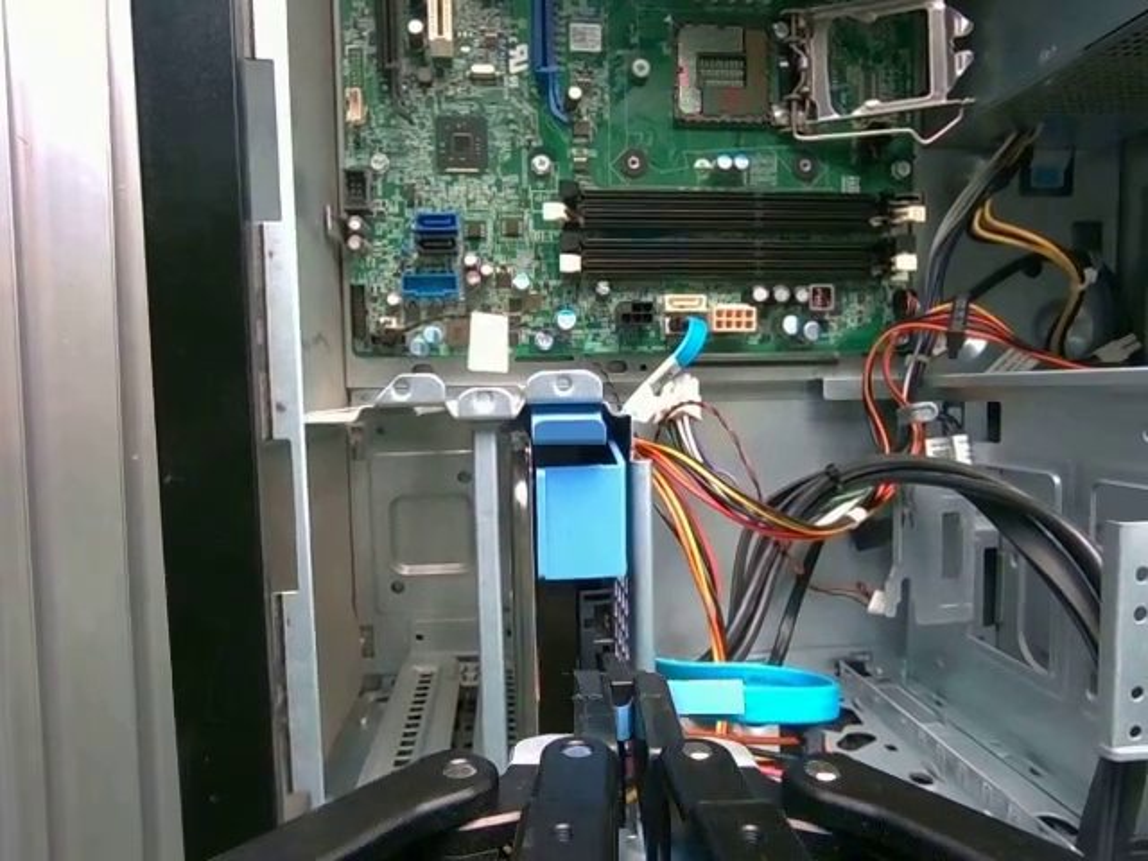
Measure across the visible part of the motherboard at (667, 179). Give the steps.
True size ≈ 24.9 cm
Edge pixels: (343, 179), (912, 179)
Size in the image = 912 - 343 = 569 px
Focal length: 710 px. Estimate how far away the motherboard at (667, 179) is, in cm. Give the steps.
Distance = focal length * true size / size in the image = 710 * 24.9 / 569 = 31.1 cm
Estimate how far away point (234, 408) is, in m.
0.141
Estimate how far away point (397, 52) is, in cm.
29.3
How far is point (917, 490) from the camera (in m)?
0.281
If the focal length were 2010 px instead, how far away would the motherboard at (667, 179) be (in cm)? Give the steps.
Distance = focal length * true size / size in the image = 2010 * 24.9 / 569 = 88.0 cm
